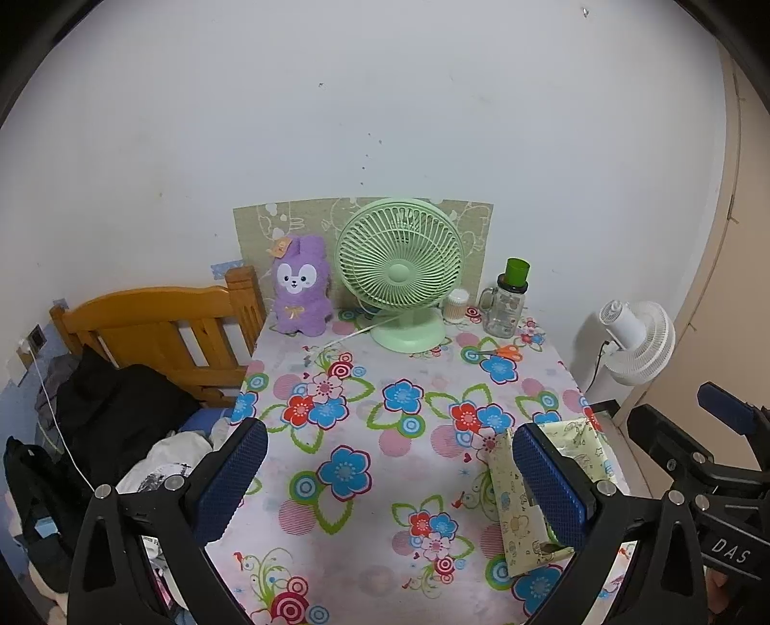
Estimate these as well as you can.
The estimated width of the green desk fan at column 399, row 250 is 214 mm.
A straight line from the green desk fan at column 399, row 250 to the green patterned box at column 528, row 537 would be 436 mm long.
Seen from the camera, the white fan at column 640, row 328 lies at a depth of 658 mm.
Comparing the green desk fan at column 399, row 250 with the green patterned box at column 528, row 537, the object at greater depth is the green desk fan.
